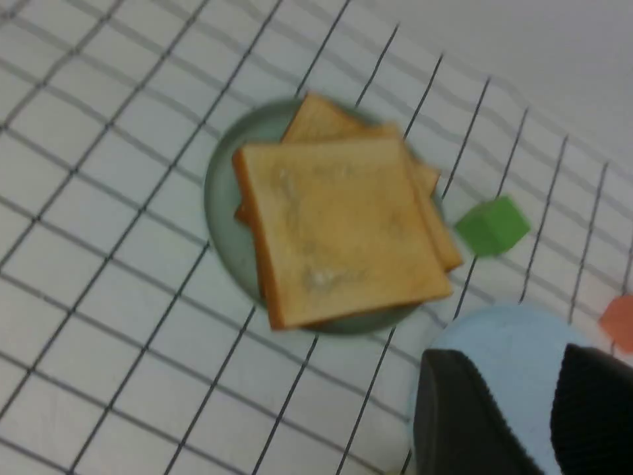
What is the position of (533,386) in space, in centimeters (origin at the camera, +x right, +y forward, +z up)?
(16.9, 47.6, -11.6)

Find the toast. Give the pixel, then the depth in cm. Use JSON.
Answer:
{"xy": [340, 231], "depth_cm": 38.0}

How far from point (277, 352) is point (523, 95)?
326 millimetres

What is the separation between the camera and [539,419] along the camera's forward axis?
1.537 feet

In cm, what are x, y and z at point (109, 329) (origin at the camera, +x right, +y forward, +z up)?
(-12.5, 35.4, -5.6)

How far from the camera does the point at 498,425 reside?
9.3 cm

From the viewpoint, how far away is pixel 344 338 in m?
0.418

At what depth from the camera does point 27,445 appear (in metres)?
0.318

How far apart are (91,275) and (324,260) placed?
0.470 ft

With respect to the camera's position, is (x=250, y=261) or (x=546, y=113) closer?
(x=250, y=261)

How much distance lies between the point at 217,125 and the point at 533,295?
29.6 cm

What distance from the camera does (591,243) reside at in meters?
0.562

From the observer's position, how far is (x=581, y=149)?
579mm

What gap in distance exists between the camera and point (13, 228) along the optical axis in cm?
35.0

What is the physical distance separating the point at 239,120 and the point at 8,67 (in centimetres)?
15.5

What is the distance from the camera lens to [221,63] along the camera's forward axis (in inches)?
17.72

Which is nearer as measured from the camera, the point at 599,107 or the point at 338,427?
the point at 338,427
